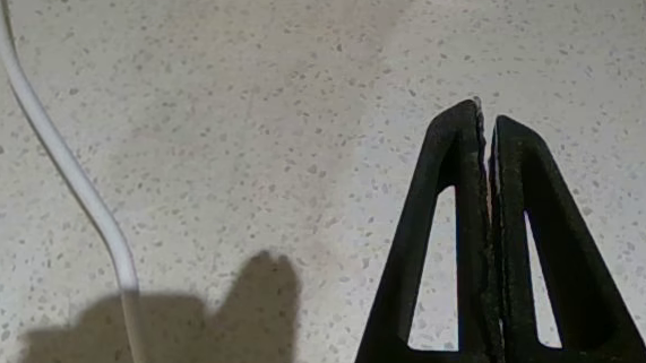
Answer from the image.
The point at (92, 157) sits 36 cm from the camera.
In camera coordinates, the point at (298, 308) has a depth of 31 cm.
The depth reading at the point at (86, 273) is 33 cm.
